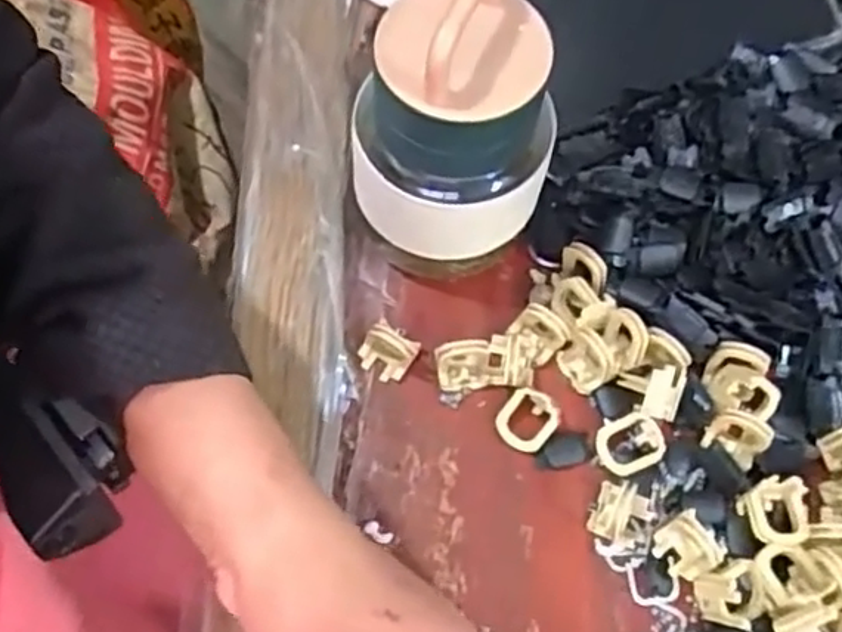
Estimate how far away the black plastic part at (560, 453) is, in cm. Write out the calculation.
Opposite edges: (536, 454), (590, 454)
Physical size: about 2.2 cm
Size in pixels = 590 - 536 = 54 px
Focal length: about 860 px
Distance from the camera = focal length * physical size / size in pixels = 860 * 2.2 / 54 = 35.0 cm
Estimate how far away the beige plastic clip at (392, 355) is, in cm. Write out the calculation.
Opposite edges: (363, 339), (410, 367)
Physical size: about 2.3 cm
Size in pixels = sqrt((410 - 363)^2 + (367 - 339)^2) = 55 px
Distance from the camera = focal length * physical size / size in pixels = 860 * 2.3 / 55 = 36.0 cm
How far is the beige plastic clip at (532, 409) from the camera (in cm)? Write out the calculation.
Opposite edges: (547, 394), (507, 445)
Physical size: about 2.6 cm
Size in pixels = sqrt((547 - 507)^2 + (445 - 394)^2) = 65 px
Distance from the camera = focal length * physical size / size in pixels = 860 * 2.6 / 65 = 34.4 cm
